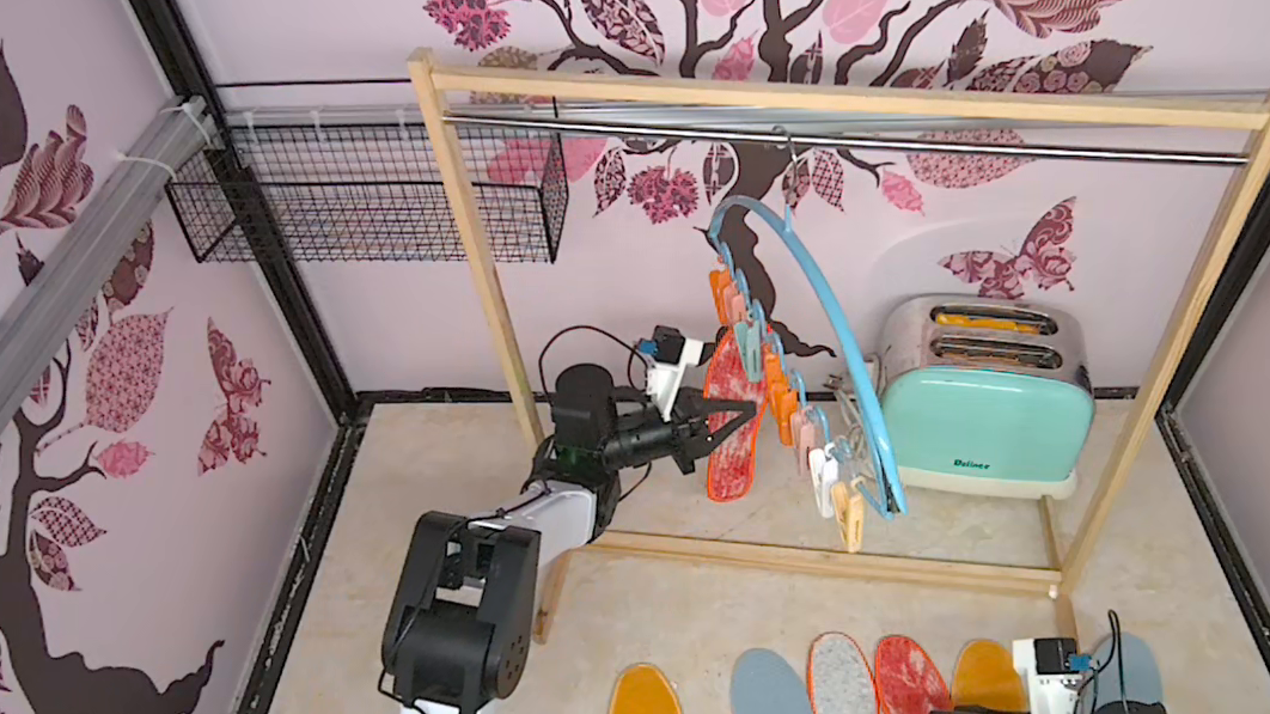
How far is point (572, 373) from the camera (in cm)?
86.0
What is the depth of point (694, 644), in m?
0.992
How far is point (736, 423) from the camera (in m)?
0.956
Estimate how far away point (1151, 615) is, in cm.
101.9
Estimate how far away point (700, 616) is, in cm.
101.4
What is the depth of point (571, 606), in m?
1.022
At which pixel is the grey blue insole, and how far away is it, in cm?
(768, 689), 95.4 cm
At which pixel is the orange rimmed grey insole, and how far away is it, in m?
(840, 676), 0.956 m
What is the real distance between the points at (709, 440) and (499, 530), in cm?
33.0
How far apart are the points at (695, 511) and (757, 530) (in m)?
0.084
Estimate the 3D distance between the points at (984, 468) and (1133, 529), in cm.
20.2
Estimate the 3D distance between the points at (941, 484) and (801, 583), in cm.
22.9
